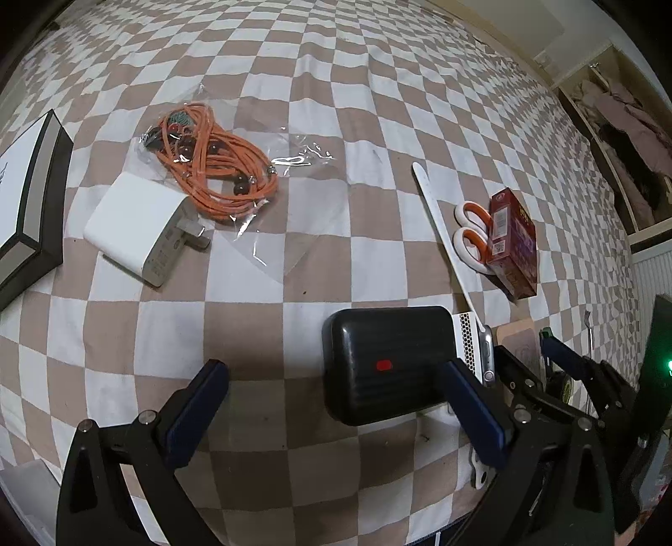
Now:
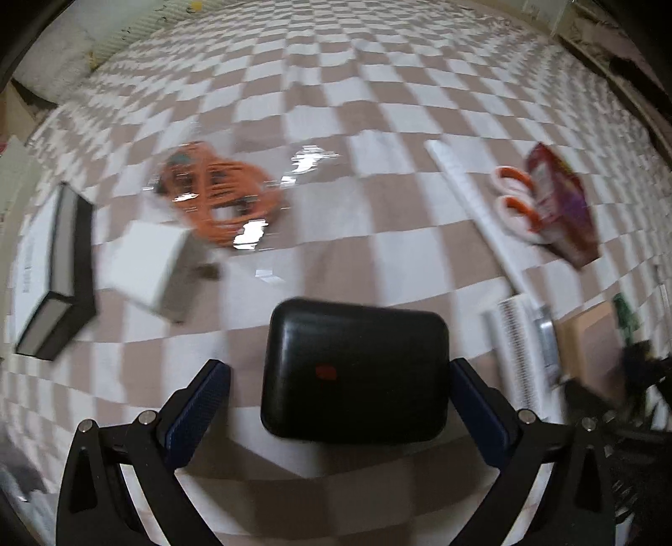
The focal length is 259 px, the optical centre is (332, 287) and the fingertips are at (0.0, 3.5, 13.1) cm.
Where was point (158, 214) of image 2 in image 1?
[148, 170]
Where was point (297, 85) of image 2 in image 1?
[309, 76]
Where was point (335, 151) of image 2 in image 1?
[331, 153]
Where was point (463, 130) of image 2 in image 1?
[443, 160]
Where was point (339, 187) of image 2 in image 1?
[329, 188]
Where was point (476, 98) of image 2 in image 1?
[463, 132]
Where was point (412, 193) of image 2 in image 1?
[389, 208]
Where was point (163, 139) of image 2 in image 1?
[163, 91]
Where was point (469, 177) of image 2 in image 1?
[438, 204]
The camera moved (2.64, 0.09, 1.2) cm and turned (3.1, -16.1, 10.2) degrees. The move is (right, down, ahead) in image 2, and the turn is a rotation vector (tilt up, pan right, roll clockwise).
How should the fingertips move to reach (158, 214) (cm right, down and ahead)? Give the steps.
In image 1: (148, 170)
Lens distortion: too large to triangulate
Depth ≈ 13.8 cm
Right of the camera ≈ -11.5 cm
Down from the camera ≈ -4.8 cm
Offset = (right, down, depth) − fingertips = (-11.5, -4.8, 13.8) − (0.0, 3.5, 13.1) = (-11.5, -8.3, 0.7) cm
If I closed now, would that point be between the fingertips? no
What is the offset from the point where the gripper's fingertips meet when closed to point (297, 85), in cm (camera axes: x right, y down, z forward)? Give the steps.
In image 1: (309, 76)
Lens distortion: too large to triangulate
Depth ≈ 17.1 cm
Right of the camera ≈ -3.0 cm
Down from the camera ≈ -17.4 cm
Offset = (right, down, depth) − fingertips = (-3.0, -17.4, 17.1) − (0.0, 3.5, 13.1) = (-3.0, -20.9, 4.0) cm
If I closed now, would that point be between the fingertips? no
